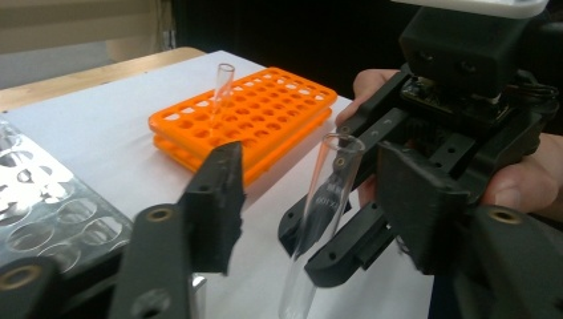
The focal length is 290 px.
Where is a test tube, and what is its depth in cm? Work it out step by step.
Position in the image: (340, 152)
Endpoints: (300, 222), (333, 233)
Size in pixels = sqrt((333 - 300)^2 + (233 - 222)^2) = 35 px
True size: about 1.3 cm
Depth = focal length * true size / size in pixels = 290 * 1.3 / 35 = 10.8 cm
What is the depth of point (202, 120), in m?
0.327
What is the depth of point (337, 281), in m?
0.113
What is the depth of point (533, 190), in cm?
12.4
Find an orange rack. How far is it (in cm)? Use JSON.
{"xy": [276, 108], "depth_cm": 37.2}
